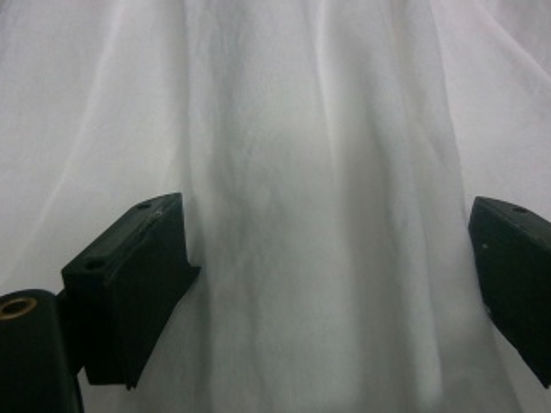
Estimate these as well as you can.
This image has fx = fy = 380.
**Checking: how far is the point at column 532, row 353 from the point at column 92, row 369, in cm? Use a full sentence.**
Measured point to point, the point at column 532, row 353 and the point at column 92, row 369 are 8.7 centimetres apart.

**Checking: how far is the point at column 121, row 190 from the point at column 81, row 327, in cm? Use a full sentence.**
Measured point to point, the point at column 121, row 190 and the point at column 81, row 327 are 6.9 centimetres apart.

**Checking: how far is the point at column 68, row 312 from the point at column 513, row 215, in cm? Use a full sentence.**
Measured point to point, the point at column 68, row 312 and the point at column 513, row 215 are 9.4 centimetres apart.

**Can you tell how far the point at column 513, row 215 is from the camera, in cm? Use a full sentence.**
The z-distance from the camera to the point at column 513, row 215 is 8.3 centimetres.

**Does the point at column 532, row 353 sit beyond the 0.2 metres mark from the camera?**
no

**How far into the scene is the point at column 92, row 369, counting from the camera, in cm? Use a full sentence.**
Along the camera's viewing axis, the point at column 92, row 369 is 7.0 centimetres out.

